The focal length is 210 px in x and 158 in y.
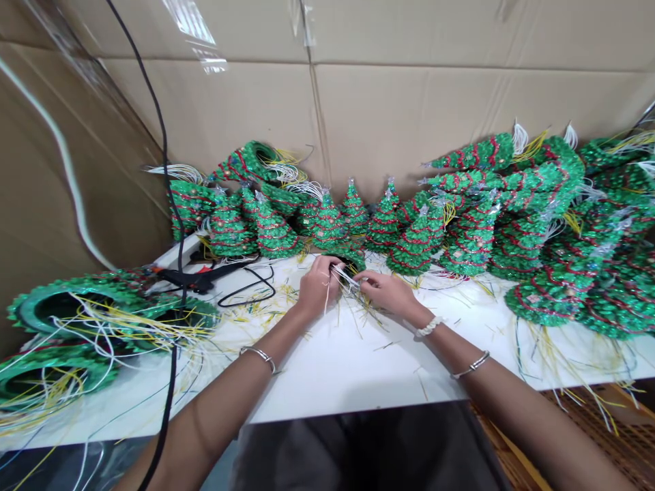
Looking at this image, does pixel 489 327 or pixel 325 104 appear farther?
pixel 325 104

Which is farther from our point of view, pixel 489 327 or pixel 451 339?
pixel 489 327

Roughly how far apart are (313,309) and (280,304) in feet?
0.328

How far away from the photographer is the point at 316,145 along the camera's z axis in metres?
0.510

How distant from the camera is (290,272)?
498 mm

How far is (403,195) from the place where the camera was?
0.604 metres

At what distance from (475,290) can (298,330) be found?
34.1cm

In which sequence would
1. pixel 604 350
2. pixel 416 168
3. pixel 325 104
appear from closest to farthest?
pixel 604 350, pixel 325 104, pixel 416 168

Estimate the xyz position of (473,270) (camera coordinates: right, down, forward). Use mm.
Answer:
(307, 70, 401)

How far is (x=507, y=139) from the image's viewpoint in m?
0.398

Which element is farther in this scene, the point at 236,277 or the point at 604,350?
the point at 236,277

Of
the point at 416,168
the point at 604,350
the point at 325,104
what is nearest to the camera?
the point at 604,350

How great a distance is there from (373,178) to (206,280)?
0.499 metres

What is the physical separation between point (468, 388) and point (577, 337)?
0.234 metres

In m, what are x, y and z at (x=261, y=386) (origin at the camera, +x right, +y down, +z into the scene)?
(-0.077, 0.230, 0.278)

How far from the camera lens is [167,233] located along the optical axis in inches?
22.46

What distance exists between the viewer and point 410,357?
0.969 ft

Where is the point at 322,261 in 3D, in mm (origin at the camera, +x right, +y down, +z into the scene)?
(-6, 38, 380)

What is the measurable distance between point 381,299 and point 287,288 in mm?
208

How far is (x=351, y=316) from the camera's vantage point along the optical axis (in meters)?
0.372

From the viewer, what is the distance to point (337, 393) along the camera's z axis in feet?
0.903

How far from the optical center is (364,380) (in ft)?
0.927

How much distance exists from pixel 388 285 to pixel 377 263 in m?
0.160
